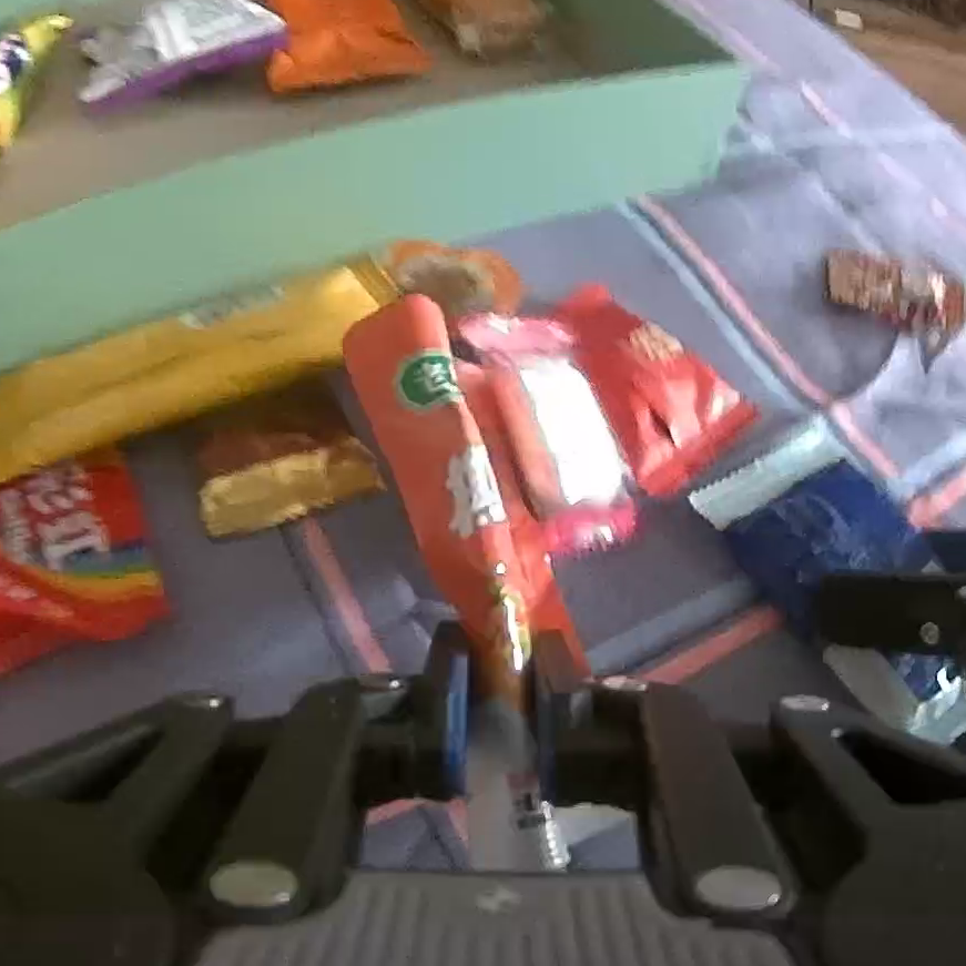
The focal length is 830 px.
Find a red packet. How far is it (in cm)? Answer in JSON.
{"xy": [652, 389], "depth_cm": 23.4}
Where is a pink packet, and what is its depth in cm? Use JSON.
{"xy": [562, 431], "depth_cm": 19.3}
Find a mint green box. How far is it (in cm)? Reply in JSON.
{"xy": [376, 178], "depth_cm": 24.2}
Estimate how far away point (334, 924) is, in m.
0.055
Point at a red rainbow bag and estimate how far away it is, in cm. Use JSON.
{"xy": [7, 568], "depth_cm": 17.3}
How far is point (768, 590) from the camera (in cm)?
21.1
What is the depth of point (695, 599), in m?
0.213
